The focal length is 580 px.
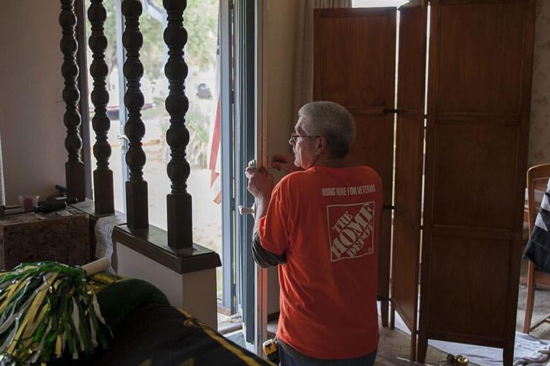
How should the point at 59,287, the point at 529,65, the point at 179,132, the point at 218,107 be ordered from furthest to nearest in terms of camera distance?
the point at 218,107 > the point at 529,65 > the point at 179,132 > the point at 59,287

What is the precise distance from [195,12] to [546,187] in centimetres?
264

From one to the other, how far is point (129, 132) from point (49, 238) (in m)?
0.62

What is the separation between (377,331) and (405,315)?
4.59 feet

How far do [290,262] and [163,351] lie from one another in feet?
2.91

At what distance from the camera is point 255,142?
264cm

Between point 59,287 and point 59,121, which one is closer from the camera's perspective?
point 59,287

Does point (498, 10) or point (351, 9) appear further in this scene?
point (351, 9)

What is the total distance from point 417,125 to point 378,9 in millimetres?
765

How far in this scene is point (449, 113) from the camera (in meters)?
2.90

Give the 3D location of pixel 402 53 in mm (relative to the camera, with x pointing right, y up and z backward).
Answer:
(717, 726, -3265)

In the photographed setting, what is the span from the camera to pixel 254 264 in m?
3.32

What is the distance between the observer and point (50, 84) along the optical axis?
9.18 ft

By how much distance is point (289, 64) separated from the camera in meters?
3.80

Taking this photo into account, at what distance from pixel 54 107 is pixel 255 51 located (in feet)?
3.34

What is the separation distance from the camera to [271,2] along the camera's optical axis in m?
3.69

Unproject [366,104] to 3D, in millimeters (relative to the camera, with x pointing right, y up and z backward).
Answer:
(545, 469, -3465)

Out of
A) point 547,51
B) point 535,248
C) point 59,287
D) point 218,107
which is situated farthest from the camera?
point 547,51

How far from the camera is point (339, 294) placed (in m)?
1.86

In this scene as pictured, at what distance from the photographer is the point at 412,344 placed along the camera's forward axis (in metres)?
3.20

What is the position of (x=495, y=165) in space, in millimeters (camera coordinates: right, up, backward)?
(1083, 87, -2867)

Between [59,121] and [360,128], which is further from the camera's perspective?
[360,128]

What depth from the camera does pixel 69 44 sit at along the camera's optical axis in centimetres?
243
